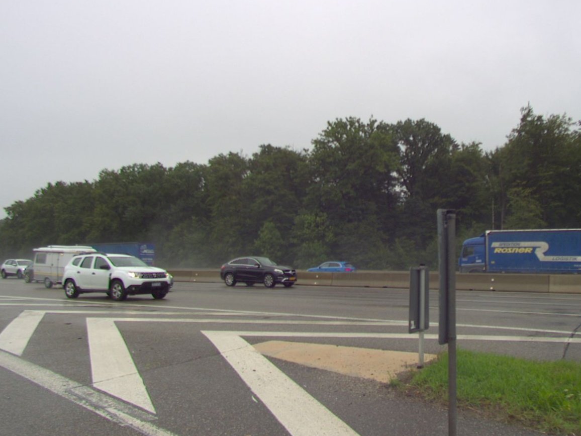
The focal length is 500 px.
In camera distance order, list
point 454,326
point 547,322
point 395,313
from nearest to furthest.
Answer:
point 454,326 < point 547,322 < point 395,313

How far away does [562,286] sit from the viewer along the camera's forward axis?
21.9m

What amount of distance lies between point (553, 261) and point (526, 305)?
23670 mm

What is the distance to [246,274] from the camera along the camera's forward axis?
2844cm

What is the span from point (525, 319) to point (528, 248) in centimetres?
2909

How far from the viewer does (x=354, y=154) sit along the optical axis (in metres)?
80.0

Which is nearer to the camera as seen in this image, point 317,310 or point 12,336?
point 12,336

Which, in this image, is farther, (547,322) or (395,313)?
(395,313)

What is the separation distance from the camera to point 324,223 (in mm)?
78845

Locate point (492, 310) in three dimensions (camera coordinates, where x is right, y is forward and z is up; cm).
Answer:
(542, 1287, -240)

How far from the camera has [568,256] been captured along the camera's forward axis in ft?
114

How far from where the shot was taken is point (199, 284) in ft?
117

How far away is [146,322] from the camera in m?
10.9

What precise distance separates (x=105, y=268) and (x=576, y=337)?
49.7 ft

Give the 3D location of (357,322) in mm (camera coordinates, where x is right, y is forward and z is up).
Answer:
(1373, 10090, -2082)

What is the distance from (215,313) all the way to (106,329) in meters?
3.57

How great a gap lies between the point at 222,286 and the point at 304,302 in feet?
45.4

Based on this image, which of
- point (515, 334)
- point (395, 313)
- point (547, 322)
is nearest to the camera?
point (515, 334)

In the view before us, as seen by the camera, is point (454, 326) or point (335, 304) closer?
point (454, 326)

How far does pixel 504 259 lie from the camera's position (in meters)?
37.5

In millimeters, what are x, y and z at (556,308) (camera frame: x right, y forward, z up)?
(7676, 13678, -2510)

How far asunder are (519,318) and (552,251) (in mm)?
28509

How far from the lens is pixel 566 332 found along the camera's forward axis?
26.9 feet
